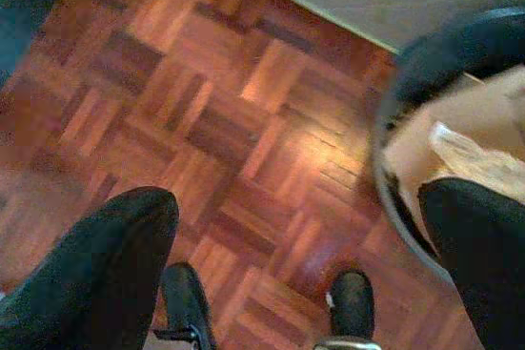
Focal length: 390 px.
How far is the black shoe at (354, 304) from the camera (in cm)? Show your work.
Physical size ~ 7.1 cm
Edge pixels: (329, 304), (373, 304)
Apparent size = 373 - 329 = 44 px
Distance from the camera = focal length * physical size / apparent size = 390 * 7.1 / 44 = 62.9 cm
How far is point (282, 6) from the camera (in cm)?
70.2
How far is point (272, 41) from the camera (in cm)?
69.9
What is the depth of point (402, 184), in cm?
49.4
